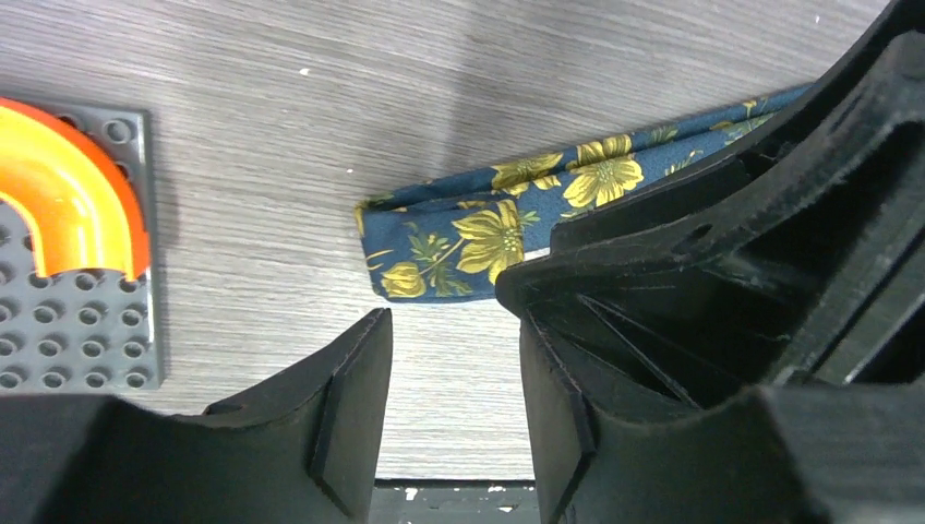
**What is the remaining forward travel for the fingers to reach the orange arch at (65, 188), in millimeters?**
50mm

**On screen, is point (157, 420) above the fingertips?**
No

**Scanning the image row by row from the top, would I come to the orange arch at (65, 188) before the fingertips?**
Yes

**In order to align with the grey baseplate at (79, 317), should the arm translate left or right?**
Left

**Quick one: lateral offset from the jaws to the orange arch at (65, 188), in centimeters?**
14cm to the left

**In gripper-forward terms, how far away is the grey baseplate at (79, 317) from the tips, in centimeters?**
3cm

